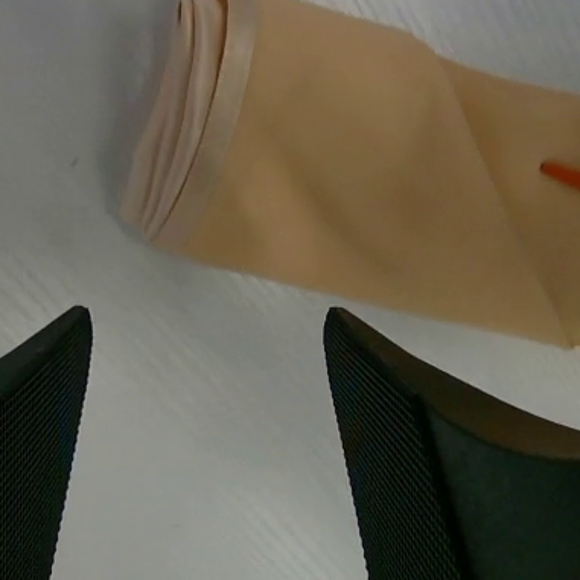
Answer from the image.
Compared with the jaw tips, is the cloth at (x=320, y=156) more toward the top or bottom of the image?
Top.

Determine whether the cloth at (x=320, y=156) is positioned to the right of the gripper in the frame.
Yes.

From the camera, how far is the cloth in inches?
Approximately 7.6 in.

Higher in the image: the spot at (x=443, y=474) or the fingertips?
The fingertips.

